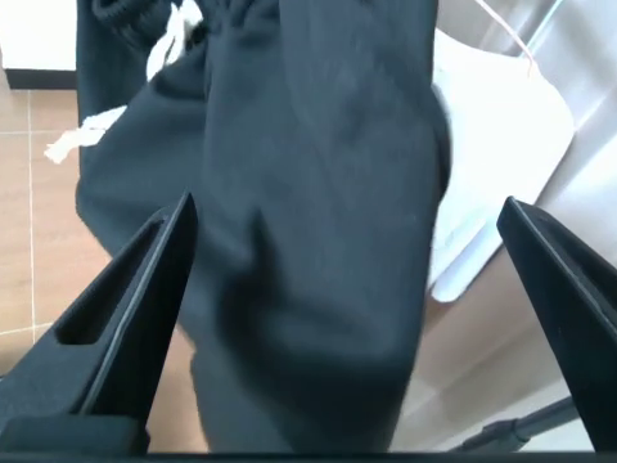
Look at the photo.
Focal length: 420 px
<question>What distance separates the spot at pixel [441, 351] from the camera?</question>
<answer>Around 82.5 cm</answer>
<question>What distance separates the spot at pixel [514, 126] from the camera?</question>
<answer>Around 50.1 cm</answer>
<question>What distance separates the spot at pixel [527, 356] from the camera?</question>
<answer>Around 65.8 cm</answer>
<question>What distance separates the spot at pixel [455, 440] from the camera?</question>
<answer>Around 78.7 cm</answer>
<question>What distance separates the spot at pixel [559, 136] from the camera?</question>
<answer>Around 49.3 cm</answer>
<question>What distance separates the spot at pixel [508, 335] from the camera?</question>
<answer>Around 72.9 cm</answer>
